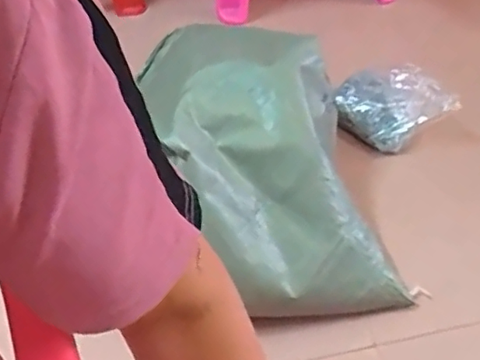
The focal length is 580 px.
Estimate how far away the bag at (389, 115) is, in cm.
112.3
